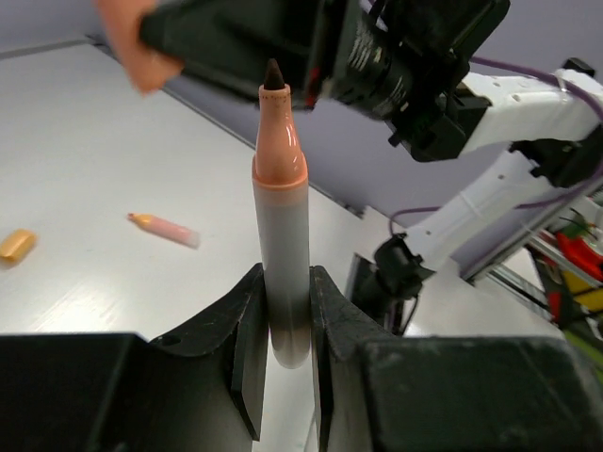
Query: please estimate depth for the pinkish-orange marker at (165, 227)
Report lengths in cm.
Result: Roughly 53.3 cm
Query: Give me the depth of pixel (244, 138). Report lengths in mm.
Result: Roughly 837 mm
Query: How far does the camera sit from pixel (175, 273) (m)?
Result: Roughly 0.502 m
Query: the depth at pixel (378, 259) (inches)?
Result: Roughly 23.1 in
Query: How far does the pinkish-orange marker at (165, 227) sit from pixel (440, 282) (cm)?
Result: Roughly 59.6 cm
